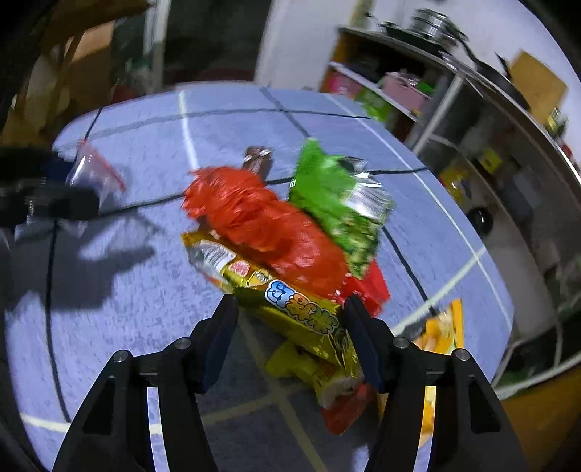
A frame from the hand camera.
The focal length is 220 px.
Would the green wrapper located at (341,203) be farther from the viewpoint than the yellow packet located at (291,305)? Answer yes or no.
Yes.
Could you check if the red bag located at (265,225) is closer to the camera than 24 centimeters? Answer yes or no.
Yes.
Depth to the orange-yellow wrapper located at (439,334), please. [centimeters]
Maybe 12.2 centimeters.
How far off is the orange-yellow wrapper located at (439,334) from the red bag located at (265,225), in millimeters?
Around 139 millimeters.
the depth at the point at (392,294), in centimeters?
It's about 16.7 centimeters away.
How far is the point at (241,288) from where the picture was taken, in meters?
Close to 0.111 meters.
